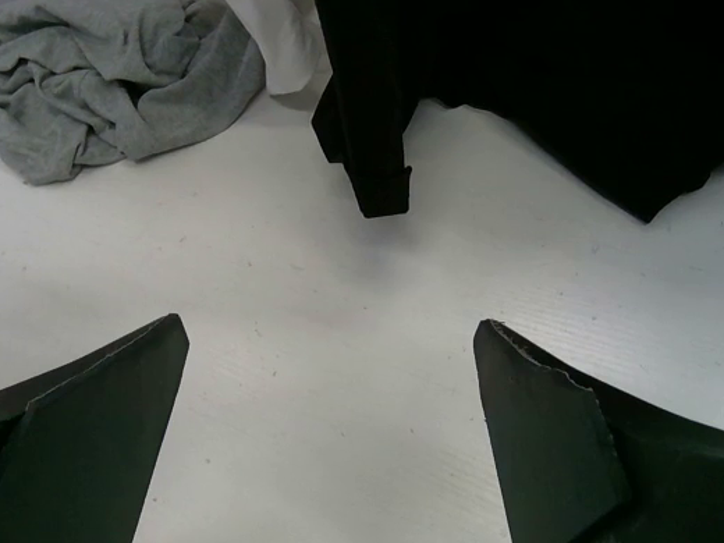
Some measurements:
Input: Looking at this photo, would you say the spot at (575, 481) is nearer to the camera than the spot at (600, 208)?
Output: yes
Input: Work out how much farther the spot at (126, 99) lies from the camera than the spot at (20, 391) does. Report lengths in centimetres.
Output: around 38.3 cm
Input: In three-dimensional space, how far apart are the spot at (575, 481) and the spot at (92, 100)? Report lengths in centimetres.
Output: around 52.5 cm
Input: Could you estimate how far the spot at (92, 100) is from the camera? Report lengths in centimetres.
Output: around 48.8 cm
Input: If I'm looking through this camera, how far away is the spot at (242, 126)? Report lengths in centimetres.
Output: around 48.1 cm
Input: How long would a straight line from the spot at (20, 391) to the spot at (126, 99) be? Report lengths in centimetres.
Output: around 44.5 cm
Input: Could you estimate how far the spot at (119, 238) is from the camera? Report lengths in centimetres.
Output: around 44.2 cm
